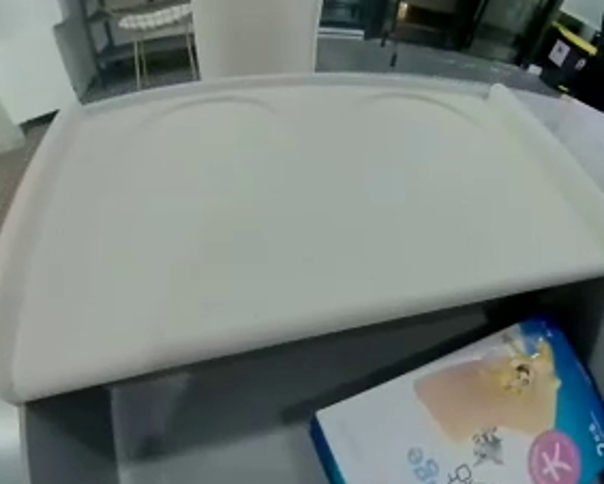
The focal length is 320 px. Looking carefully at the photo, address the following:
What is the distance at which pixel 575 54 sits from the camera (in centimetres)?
223.7

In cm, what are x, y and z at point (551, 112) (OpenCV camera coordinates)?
(36.5, -23.0, 41.5)

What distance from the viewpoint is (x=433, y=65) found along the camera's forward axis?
2.393 meters

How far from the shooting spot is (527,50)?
2579mm

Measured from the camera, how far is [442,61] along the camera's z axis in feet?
8.141

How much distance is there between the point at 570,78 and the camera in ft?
7.686

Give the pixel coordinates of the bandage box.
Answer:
(467, 450)

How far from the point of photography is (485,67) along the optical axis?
8.395 feet

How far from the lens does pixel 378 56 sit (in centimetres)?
235.9

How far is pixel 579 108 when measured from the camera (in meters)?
0.459

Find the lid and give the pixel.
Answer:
(300,223)

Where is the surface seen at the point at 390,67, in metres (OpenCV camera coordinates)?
(0.566, -1.280, 2.257)
